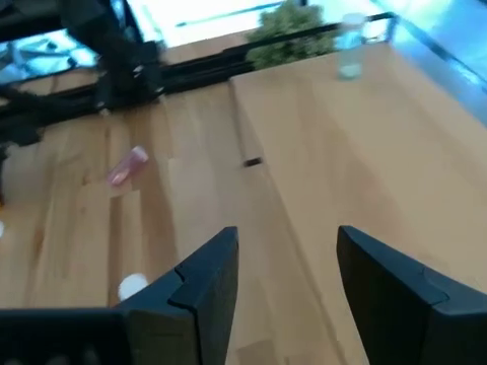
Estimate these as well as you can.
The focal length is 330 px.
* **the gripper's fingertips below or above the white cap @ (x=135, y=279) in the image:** above
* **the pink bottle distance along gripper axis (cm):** 38.0
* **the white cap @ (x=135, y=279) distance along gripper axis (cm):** 17.0
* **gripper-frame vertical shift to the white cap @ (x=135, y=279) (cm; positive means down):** +14.5
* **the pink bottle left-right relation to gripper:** left
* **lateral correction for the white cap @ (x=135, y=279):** left
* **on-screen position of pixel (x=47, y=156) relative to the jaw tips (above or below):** above
